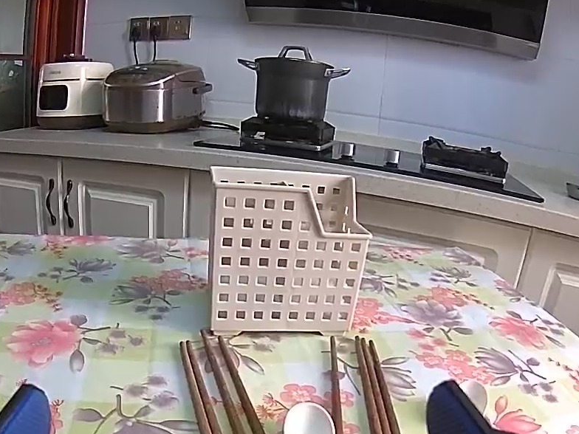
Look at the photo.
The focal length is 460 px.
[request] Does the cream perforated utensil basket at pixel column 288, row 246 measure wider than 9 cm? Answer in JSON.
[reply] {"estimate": true}
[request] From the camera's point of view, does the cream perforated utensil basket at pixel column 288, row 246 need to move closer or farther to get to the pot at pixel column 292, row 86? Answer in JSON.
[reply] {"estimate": "farther"}
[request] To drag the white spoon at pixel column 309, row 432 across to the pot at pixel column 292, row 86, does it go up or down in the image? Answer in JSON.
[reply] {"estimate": "up"}
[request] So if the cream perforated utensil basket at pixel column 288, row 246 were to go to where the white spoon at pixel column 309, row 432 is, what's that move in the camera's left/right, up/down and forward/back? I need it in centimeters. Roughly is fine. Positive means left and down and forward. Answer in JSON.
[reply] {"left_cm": 0, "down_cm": 13, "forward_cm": -11}
